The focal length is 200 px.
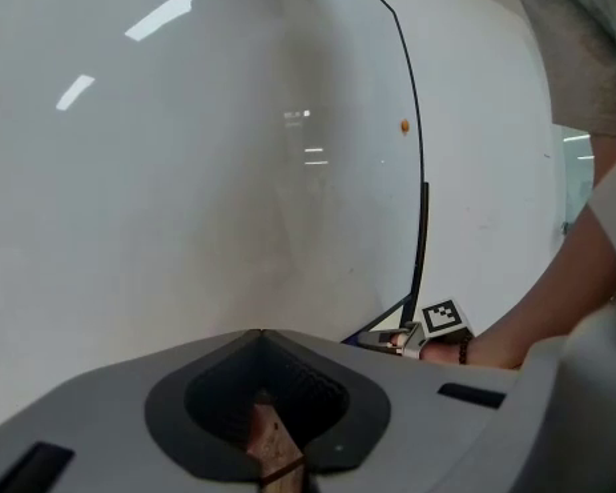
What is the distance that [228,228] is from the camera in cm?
19.2

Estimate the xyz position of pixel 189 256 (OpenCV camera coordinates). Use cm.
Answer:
(-11.2, 1.1, 17.0)

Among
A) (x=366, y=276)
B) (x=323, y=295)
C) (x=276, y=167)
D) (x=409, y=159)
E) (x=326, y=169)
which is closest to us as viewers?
(x=276, y=167)

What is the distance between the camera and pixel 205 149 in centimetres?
16.1

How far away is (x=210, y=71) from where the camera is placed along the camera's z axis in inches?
5.71

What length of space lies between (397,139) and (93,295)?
0.558 m

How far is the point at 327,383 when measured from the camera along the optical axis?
0.067 m

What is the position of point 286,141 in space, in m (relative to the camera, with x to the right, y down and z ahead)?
(-0.022, -0.125, 0.221)

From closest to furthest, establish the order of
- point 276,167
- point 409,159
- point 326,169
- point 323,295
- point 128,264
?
point 128,264 → point 276,167 → point 326,169 → point 323,295 → point 409,159

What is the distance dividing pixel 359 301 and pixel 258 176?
0.302 meters

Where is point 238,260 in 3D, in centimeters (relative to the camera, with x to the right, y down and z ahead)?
(-7.4, 1.6, 20.7)

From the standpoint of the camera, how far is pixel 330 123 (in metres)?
0.264

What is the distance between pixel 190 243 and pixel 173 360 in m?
0.131

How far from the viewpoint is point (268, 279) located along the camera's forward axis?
237 millimetres

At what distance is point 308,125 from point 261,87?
0.253ft

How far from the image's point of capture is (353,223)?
0.330 metres

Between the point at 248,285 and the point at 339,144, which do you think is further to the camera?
the point at 339,144

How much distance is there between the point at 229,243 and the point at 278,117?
6.18 inches

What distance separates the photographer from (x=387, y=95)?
0.366m

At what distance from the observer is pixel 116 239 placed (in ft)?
0.404

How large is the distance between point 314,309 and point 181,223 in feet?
0.738

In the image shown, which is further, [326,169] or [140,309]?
[326,169]

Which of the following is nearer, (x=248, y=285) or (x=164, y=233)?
(x=164, y=233)
